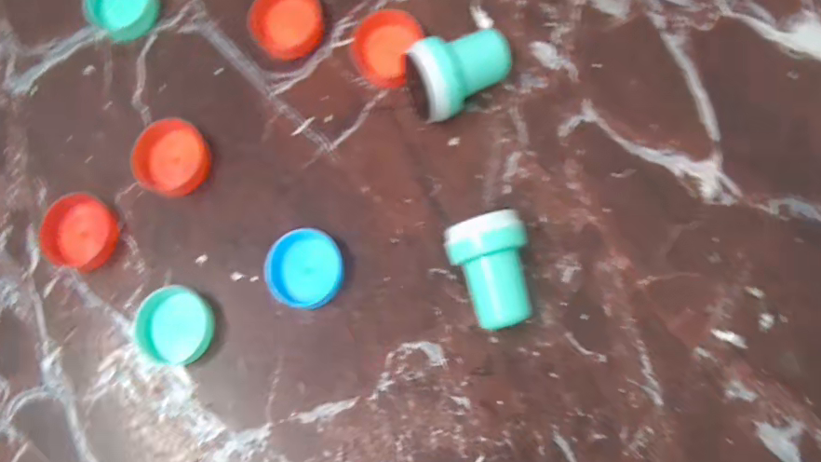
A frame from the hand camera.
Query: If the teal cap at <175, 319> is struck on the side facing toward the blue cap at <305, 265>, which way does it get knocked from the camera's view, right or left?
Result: Left
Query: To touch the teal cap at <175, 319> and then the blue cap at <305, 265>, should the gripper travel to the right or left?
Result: Right
